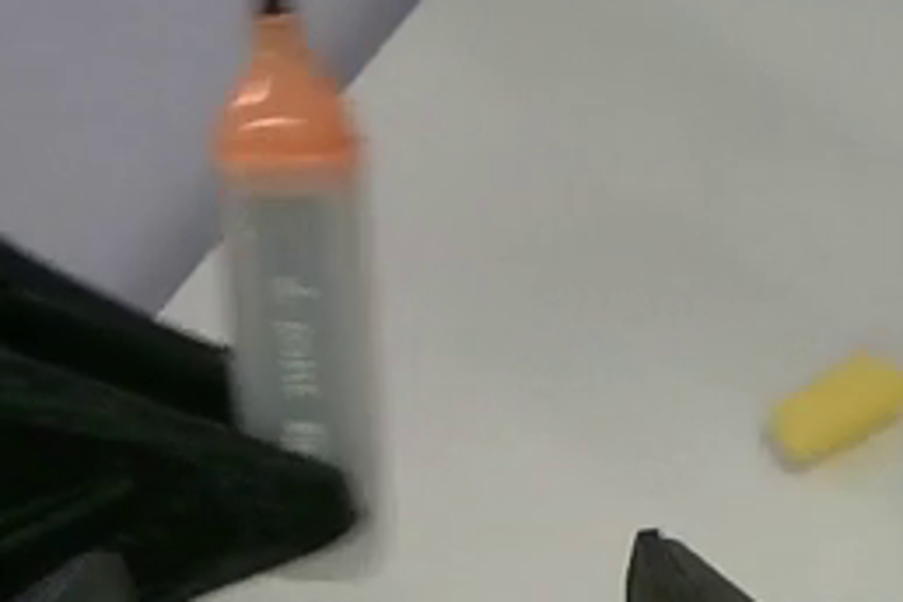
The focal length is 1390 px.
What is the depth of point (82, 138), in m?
0.65
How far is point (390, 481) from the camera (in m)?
0.54
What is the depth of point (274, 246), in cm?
21.2
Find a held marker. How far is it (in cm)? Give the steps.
Location: (288, 299)
Opposite edges: (222, 257), (365, 248)
Apparent size = √((365 − 222)² + (257 − 248)²) = 143 px
Actual size ≈ 2.2 cm
Distance from the camera = focal length × actual size ÷ apparent size = 1390 × 2.2 ÷ 143 = 21.4 cm
